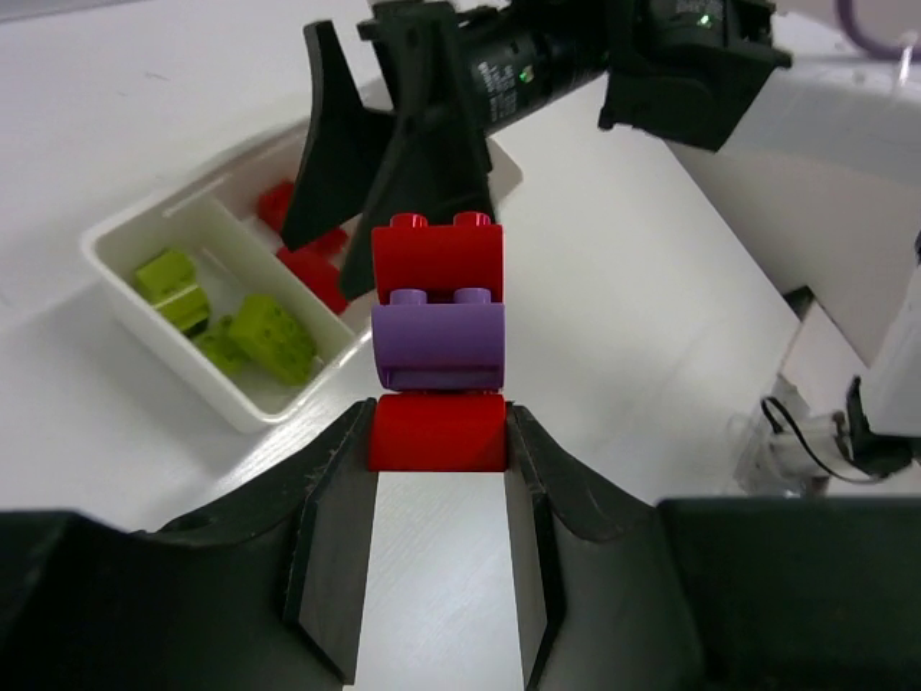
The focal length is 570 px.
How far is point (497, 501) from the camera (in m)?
0.457
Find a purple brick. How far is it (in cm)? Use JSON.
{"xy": [439, 343], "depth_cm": 13.4}
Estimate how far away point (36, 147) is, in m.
0.374
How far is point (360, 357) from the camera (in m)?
0.440
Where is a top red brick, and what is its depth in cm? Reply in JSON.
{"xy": [436, 256], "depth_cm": 13.7}
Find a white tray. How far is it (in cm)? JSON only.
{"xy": [187, 360], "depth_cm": 31.3}
